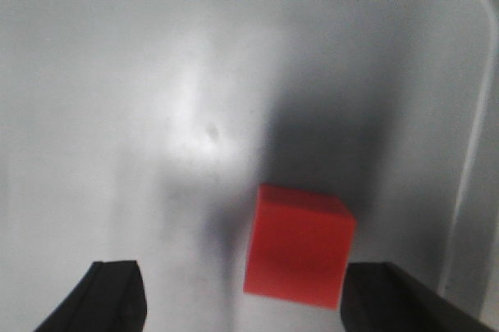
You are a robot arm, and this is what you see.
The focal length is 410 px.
Question: How much lateral travel brings the tool tip in line with the red block near 303,229?
Answer: 2.5 cm right

Question: How much approach distance remains between the fingertips and the red block near 303,229?
Answer: around 3.4 cm

